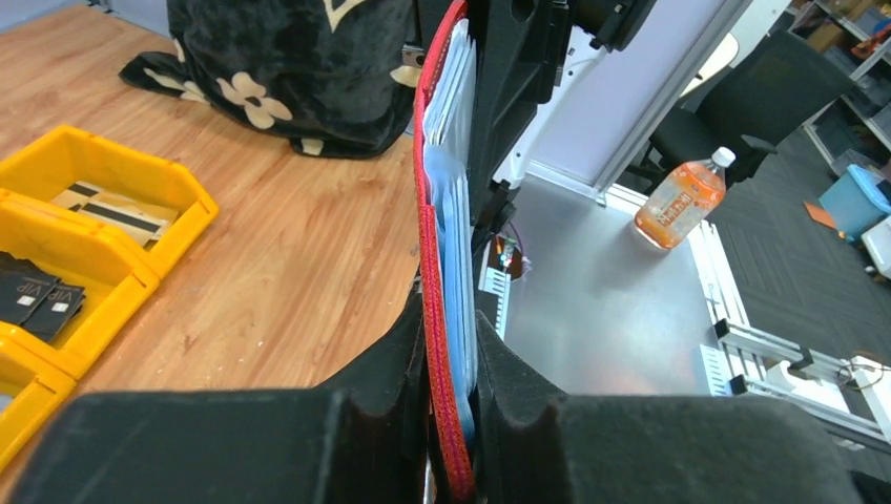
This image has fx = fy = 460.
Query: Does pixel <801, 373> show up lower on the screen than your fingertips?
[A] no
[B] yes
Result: [B]
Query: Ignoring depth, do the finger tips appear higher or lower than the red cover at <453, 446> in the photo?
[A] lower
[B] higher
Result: [B]
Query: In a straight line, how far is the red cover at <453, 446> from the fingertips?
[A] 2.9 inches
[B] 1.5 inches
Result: [A]
